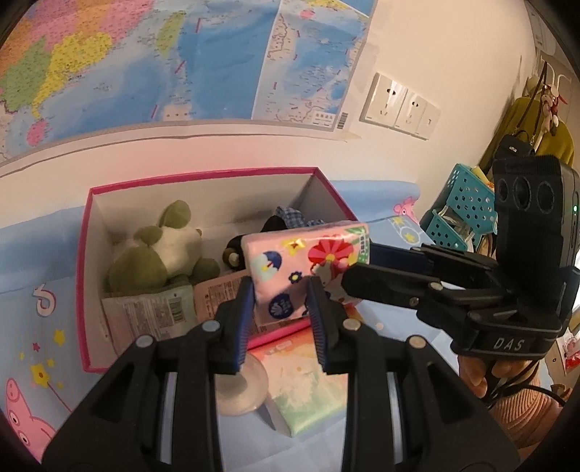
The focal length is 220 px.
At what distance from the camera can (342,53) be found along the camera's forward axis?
21.8 cm

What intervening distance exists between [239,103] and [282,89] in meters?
0.057

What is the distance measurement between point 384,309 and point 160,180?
33.2cm

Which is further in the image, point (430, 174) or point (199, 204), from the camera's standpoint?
point (430, 174)

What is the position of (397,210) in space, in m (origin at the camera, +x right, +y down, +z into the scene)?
(0.291, -0.045, 0.501)

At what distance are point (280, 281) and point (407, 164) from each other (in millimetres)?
496

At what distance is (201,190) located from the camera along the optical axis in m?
0.240

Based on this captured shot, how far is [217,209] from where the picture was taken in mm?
274

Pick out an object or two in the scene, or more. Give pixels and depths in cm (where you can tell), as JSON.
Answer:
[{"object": "flowered tissue pack", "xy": [308, 261], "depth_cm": 11.7}, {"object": "blue cartoon-print cover", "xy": [22, 261]}]

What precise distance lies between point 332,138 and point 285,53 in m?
0.158

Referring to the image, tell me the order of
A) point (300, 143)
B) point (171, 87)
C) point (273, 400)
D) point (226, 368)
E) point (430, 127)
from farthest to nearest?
1. point (430, 127)
2. point (300, 143)
3. point (171, 87)
4. point (273, 400)
5. point (226, 368)

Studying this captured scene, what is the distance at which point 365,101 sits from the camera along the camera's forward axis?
0.291 m

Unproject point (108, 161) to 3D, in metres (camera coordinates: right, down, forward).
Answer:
(-0.202, -0.078, 0.196)

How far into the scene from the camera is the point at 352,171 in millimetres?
399

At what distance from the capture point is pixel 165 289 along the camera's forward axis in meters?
0.181

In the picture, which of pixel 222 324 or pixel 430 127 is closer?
pixel 222 324

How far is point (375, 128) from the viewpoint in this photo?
340 mm

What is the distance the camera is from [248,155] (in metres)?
0.287
